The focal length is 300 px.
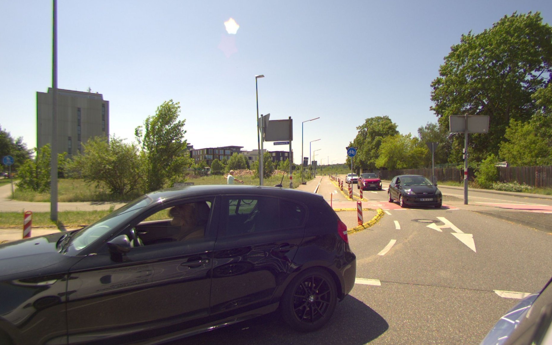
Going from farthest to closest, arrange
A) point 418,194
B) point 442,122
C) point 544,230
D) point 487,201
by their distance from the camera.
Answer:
point 442,122 → point 487,201 → point 418,194 → point 544,230

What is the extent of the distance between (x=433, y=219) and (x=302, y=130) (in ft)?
105

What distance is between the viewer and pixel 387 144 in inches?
2193

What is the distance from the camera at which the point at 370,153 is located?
67.9m

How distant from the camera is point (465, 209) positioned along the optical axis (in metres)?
12.1

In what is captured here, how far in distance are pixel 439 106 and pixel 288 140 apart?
118ft

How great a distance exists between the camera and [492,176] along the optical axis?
27677 millimetres

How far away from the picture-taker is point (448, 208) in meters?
12.5

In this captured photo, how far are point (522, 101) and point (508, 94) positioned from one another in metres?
5.31

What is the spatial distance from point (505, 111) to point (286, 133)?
4199cm

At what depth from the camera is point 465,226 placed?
28.0 ft

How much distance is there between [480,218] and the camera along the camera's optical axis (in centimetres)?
983

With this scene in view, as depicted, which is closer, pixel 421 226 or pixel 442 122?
pixel 421 226

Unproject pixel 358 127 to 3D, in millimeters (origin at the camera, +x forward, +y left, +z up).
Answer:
(78052, -21640, 11408)

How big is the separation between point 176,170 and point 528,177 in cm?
2726

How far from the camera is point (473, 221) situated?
30.5 ft

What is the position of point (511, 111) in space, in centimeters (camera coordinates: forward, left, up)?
(3663, -2882, 717)

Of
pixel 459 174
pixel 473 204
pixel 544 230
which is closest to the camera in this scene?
pixel 544 230

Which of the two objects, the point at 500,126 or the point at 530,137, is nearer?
the point at 530,137

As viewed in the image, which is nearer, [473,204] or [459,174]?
[473,204]

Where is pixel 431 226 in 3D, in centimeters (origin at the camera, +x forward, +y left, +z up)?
(862, -449, -150)

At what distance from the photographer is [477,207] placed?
12.7m

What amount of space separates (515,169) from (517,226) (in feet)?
73.4
